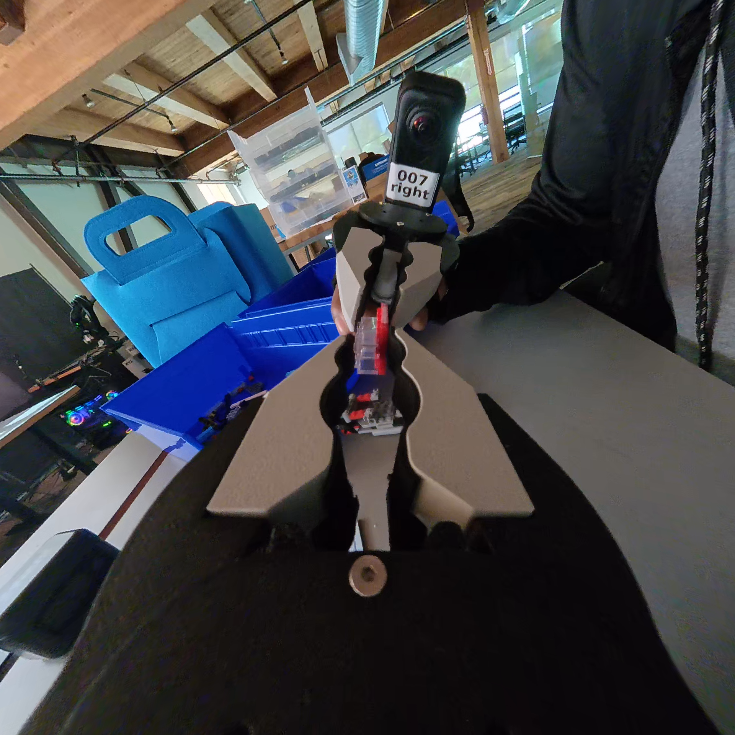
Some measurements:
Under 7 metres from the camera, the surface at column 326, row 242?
yes

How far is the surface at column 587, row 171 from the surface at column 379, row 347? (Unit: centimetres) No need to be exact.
32

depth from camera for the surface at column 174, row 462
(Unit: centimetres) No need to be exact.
42

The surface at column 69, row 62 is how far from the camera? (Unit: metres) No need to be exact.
2.74

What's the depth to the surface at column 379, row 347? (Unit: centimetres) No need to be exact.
14

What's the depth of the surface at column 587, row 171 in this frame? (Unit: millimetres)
299

